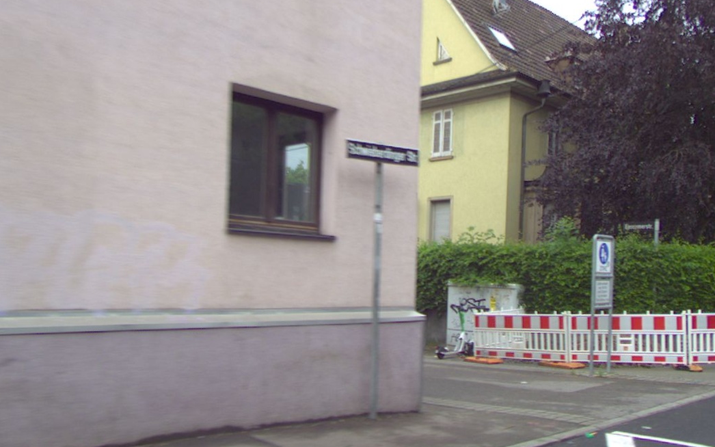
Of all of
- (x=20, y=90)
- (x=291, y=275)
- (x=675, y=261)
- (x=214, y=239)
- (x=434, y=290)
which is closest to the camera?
(x=20, y=90)

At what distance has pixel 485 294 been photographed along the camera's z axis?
17.0m

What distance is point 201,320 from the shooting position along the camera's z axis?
5.99 metres

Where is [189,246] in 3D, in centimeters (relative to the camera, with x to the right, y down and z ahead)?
(-154, 20, 611)

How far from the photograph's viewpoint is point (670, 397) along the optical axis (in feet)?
31.0

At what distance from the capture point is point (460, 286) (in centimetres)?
1754

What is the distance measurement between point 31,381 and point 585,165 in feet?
52.6

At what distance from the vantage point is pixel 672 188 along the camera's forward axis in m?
16.5

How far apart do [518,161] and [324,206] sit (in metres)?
16.4

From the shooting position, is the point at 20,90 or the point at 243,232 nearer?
the point at 20,90

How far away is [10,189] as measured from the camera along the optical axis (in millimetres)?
5020

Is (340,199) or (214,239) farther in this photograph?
(340,199)

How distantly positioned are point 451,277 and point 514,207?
582 cm

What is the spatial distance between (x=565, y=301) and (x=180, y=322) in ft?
39.9

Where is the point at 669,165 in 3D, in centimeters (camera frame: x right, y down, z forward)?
(736, -130, 1671)

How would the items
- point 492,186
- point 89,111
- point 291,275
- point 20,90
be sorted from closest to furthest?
point 20,90 < point 89,111 < point 291,275 < point 492,186

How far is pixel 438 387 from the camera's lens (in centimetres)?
1048

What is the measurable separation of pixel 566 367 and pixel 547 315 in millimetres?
1223

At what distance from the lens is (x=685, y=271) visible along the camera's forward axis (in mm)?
15630

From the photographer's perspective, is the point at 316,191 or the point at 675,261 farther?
the point at 675,261

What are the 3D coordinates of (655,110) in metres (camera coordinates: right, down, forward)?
(7.69, -2.78, 18.37)

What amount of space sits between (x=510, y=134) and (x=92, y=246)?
61.5ft

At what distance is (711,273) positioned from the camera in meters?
15.7
